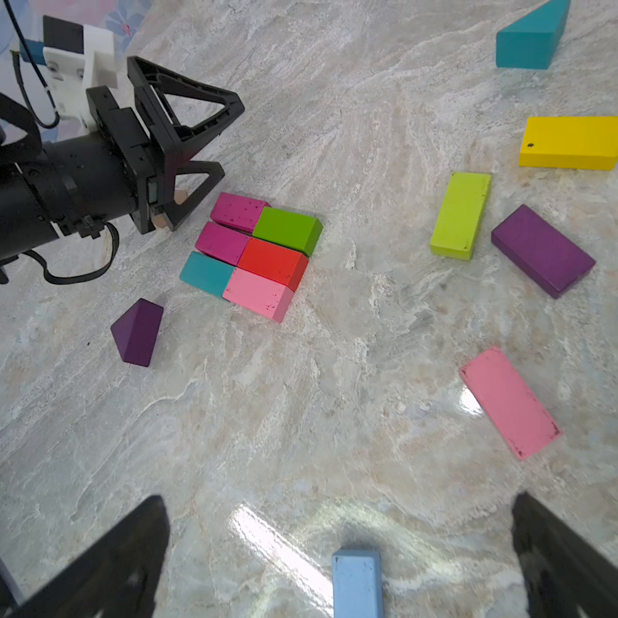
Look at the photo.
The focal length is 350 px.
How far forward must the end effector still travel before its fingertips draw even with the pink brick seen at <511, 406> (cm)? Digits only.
10.6
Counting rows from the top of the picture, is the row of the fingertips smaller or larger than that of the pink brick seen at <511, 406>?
Larger
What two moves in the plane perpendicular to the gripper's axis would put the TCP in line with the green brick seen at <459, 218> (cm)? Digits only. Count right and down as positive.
8.2, -3.0
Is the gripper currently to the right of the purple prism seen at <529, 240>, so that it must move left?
No
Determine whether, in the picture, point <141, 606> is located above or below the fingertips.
Below
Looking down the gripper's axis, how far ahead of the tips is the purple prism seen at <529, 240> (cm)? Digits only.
17.3
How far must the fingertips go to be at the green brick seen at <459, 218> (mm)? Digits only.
218
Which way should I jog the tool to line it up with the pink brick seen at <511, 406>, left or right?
right
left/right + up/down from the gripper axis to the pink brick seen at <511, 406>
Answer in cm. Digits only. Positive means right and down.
10.0, 5.5
